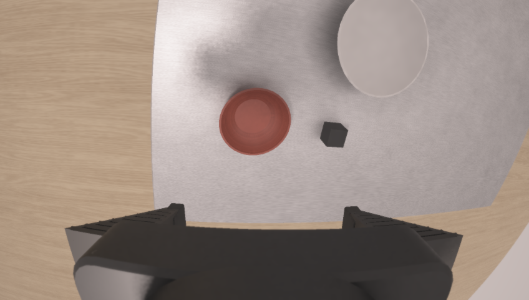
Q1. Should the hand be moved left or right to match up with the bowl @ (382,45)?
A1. Right, I think.

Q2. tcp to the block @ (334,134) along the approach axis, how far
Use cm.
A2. About 28.8 cm along the axis.

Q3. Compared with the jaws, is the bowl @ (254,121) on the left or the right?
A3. Left, as far as I can tell.

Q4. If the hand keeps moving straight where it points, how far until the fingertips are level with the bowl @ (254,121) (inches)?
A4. About 11.3 in.

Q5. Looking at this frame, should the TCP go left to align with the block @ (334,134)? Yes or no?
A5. No.

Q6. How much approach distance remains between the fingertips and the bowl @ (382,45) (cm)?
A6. 29.1 cm or so.

